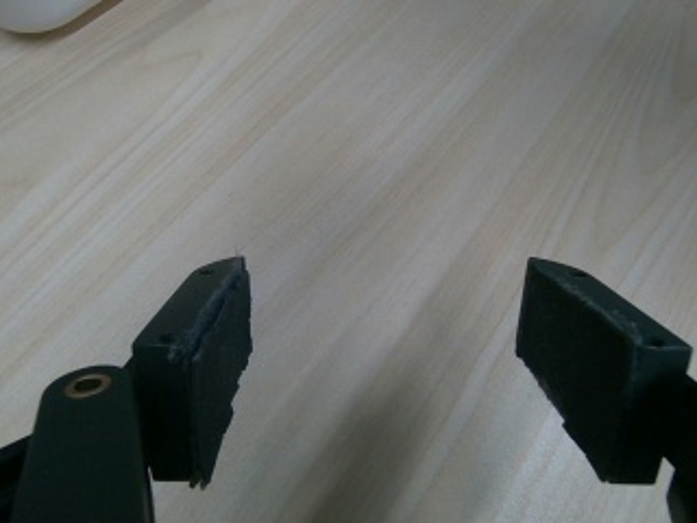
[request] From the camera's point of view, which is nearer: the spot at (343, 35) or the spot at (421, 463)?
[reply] The spot at (421, 463)
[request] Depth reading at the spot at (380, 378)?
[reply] 5.5 inches
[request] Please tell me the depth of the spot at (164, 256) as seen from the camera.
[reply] 6.0 inches
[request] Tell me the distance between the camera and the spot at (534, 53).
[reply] 7.8 inches
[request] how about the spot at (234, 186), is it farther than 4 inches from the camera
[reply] Yep
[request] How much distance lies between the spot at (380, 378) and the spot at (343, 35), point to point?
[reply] 5.6 inches
